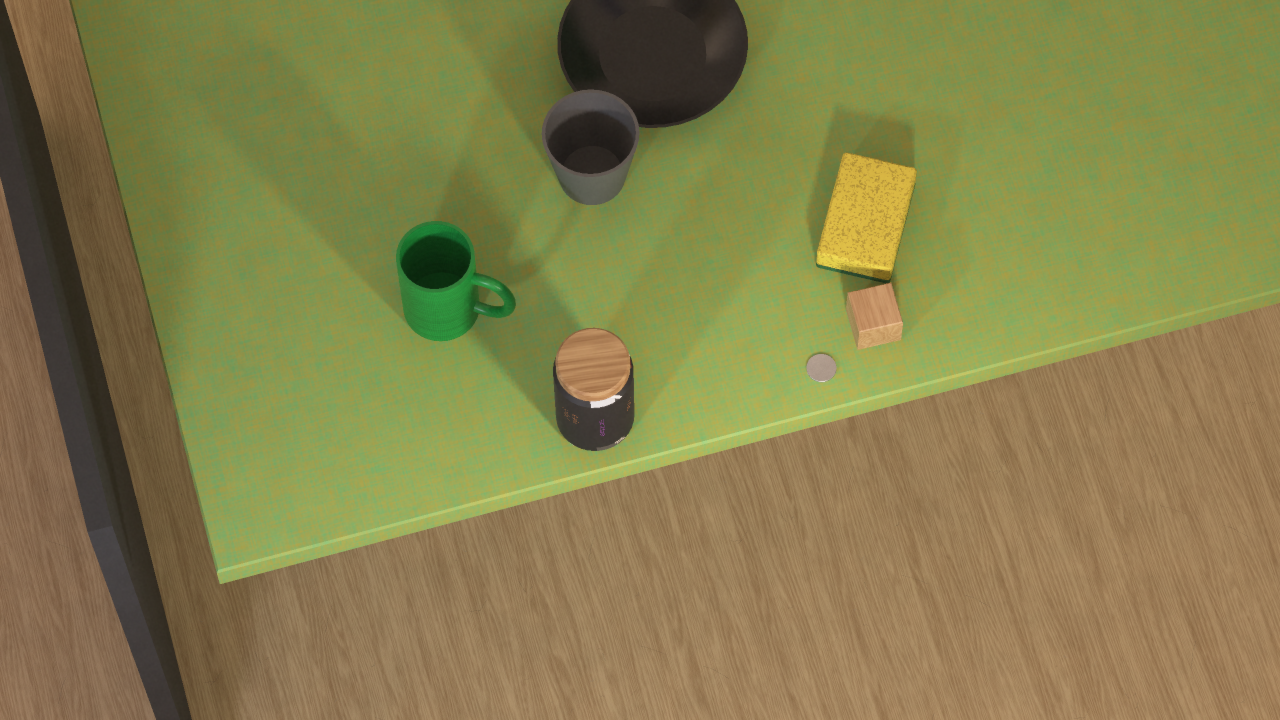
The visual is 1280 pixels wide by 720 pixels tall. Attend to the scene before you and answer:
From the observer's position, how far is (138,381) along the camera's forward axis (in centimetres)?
418.0

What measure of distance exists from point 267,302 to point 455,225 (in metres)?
0.195

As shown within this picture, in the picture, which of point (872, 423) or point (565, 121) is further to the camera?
point (872, 423)

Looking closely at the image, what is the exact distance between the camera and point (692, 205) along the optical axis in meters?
3.505

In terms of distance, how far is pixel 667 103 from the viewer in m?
3.536

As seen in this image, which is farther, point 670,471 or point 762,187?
point 670,471

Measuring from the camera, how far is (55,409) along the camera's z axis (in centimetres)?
416.8

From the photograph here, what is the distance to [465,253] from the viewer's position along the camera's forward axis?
341.4 centimetres

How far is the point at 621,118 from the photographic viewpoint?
11.385 feet

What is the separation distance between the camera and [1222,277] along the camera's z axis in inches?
136.79

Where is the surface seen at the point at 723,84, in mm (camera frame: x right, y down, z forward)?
(72, -239, 3529)

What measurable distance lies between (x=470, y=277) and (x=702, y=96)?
295mm

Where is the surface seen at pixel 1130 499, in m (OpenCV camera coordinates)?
(0.497, 0.141, 4.121)

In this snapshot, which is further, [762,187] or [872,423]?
[872,423]

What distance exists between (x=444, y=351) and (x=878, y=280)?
37.5 centimetres

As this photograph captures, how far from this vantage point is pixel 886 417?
415.9cm

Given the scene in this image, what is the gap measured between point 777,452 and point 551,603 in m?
0.281

